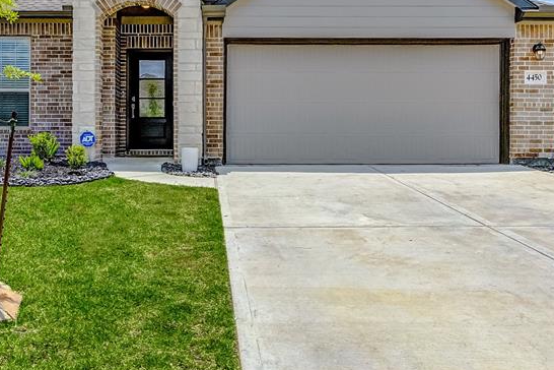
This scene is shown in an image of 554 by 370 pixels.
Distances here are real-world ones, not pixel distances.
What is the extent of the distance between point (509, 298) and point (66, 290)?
10.9 feet

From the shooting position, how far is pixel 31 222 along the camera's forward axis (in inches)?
212

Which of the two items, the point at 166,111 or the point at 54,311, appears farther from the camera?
the point at 166,111

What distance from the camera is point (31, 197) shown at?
6.54 m

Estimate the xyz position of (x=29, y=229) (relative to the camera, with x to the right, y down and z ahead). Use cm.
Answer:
(-273, 48, 512)

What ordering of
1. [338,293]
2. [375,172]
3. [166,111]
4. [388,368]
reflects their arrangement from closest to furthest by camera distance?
[388,368] < [338,293] < [375,172] < [166,111]

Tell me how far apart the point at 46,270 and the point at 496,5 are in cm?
1030

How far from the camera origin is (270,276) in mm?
4136

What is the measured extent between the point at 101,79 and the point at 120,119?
4.49ft

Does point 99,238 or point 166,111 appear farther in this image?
point 166,111

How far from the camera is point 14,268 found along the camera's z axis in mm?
3988

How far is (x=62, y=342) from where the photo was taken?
290 cm

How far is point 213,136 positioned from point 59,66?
385cm

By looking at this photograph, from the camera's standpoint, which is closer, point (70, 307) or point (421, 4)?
point (70, 307)

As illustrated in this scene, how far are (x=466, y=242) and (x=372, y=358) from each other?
272 centimetres

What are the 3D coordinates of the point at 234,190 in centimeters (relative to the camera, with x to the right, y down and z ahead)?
(-69, 7, 760)

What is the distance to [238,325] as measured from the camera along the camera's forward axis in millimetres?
3261

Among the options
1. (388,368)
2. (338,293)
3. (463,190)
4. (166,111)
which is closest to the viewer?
(388,368)

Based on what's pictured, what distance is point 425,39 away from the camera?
10404 mm

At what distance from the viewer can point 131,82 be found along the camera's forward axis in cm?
1126

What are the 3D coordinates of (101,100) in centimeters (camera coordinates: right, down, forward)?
(-381, -184, 997)

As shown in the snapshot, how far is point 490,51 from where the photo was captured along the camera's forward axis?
10.8 m

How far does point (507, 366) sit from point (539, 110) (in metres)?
9.32
